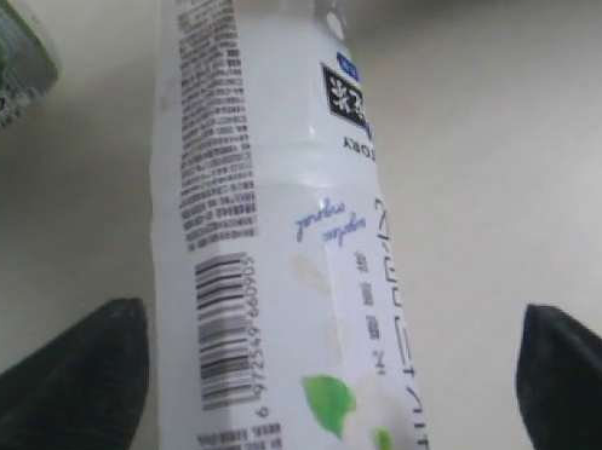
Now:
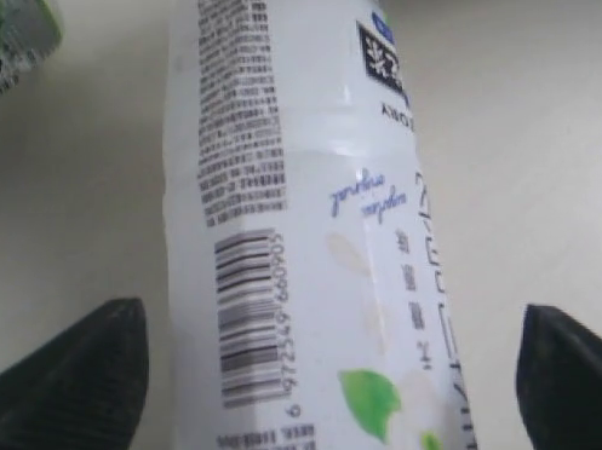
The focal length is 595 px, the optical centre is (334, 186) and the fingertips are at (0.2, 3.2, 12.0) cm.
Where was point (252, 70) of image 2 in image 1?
[227, 111]
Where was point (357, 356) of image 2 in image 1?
[317, 363]
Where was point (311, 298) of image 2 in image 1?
[278, 313]
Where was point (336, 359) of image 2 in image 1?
[299, 367]
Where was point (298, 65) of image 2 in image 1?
[268, 105]
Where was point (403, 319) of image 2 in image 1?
[360, 331]
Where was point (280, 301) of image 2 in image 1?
[251, 317]
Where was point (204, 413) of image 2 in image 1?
[186, 414]
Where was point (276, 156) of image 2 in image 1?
[248, 188]
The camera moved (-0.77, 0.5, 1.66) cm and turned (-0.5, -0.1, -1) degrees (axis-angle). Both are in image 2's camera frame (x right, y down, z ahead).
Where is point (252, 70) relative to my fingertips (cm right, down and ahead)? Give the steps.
In image 1: (227, 111)
Lens distortion: small
Without the rotation = (227, 111) rotated by (0.5, 0.1, 1) degrees = (229, 104)
Parallax in y = 104 - 70 = 34 px
Pixels from centre = 104 - 186 = -82 px
Depth = (focal length * move down - pixels from centre * move ahead) / parallax = (595 * 0.5 - (-82) * 1.66) / 34 = (297.5 - (-136.12)) / 34 = 433.62 / 34 = 12.8 cm
Right of the camera = (x - centre x) * depth / focal length = (252 - 334) * 12.8 / 595 = -1.8 cm
Down from the camera = (y - centre y) * depth / focal length = (70 - 186) * 12.8 / 595 = -2.5 cm
Offset = (right, down, depth) - fingertips = (-1.8, -2.5, 12.8) - (0.2, 3.2, 12.0) = (-2.0, -5.7, 0.8) cm
If I closed now, would that point be between the fingertips? no
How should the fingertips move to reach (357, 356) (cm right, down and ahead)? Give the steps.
In image 1: (317, 363)
Lens distortion: small
Without the rotation = (317, 363) rotated by (0.5, 0.1, 1) degrees = (315, 357)
Parallax in x = 315 - 357 = -42 px
Pixels from centre = 315 - 334 = -19 px
Depth = (focal length * move right - pixels from centre * move ahead) / parallax = (595 * (-0.77) - (-19) * 1.66) / (-42) = (-458.15 - (-31.54)) / (-42) = -426.61 / (-42) = 10.2 cm
Right of the camera = (x - centre x) * depth / focal length = (357 - 334) * 10.2 / 595 = 0.4 cm
Down from the camera = (y - centre y) * depth / focal length = (356 - 186) * 10.2 / 595 = 2.9 cm
Offset = (right, down, depth) - fingertips = (0.4, 2.9, 10.2) - (0.2, 3.2, 12.0) = (0.2, -0.3, -1.8) cm
If I closed now, would that point be between the fingertips? yes
